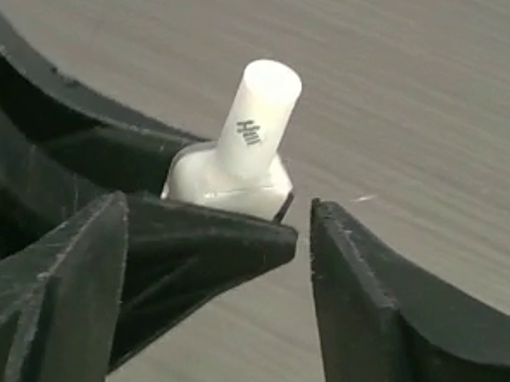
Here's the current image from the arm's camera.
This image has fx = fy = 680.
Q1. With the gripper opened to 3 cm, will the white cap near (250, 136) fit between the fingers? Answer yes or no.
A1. yes

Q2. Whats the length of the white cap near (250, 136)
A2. roughly 3.5 cm

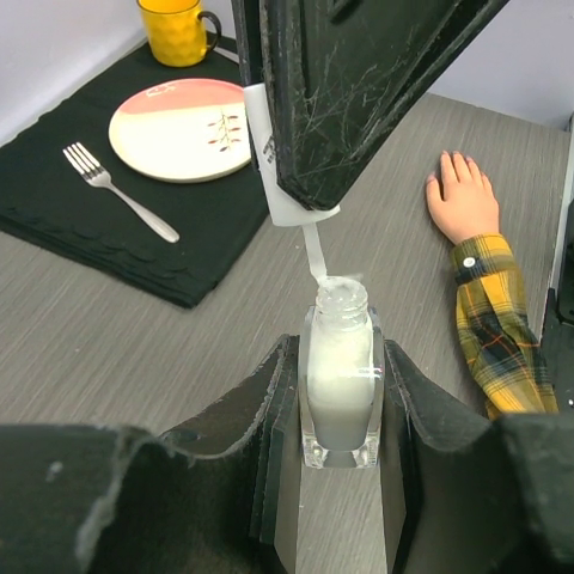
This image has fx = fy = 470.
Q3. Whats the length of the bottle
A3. roughly 4.9 cm

